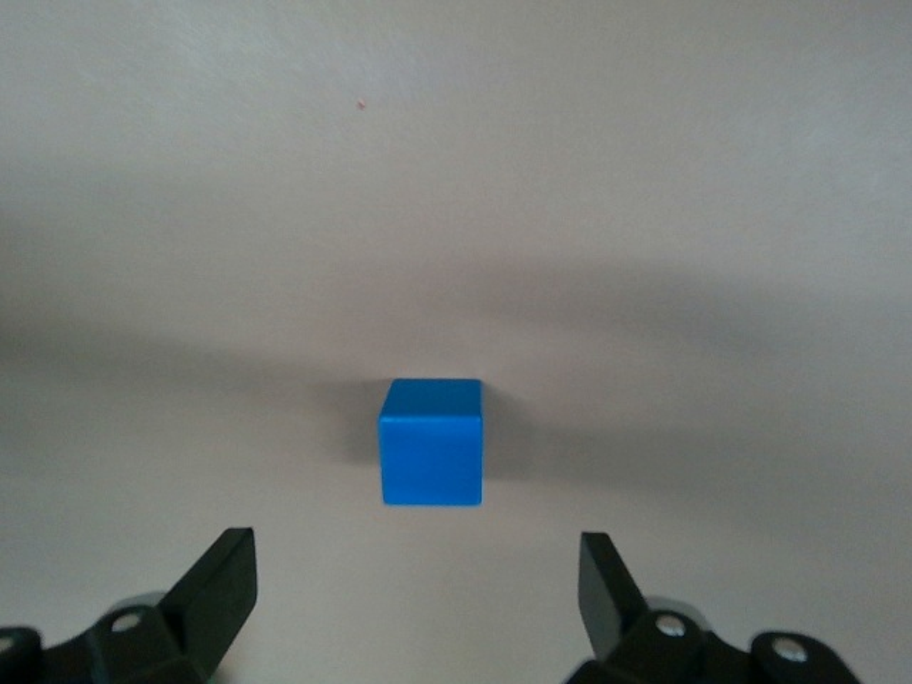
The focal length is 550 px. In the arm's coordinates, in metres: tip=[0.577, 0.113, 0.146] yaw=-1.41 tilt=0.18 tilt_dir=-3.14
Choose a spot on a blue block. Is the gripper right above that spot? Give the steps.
Blue block: pixel (429, 423)
Spot straight below the gripper: (441, 398)
Error right in the picture ~ -0.005 m
Error up in the picture ~ -0.007 m
Picture right, in the arm's axes = (cos(yaw), sin(yaw)) = (cos(-1.41), sin(-1.41)) = (0.160, -0.987)
Picture up, in the arm's axes = (-sin(yaw), cos(yaw)) = (0.987, 0.160)
Move = error right * picture right + error up * picture up = -0.005 * (0.160, -0.987) + (-0.007) * (0.987, 0.160) = (-0.008, 0.004) m
Target = tip + move = (0.577, 0.113) + (-0.008, 0.004) = (0.569, 0.117) m
Distance to move = sqrt((-0.008)**2 + 0.004**2) = 0.009 m
Lined up (within 0.02 m)? 0.009 < 0.02, so yes
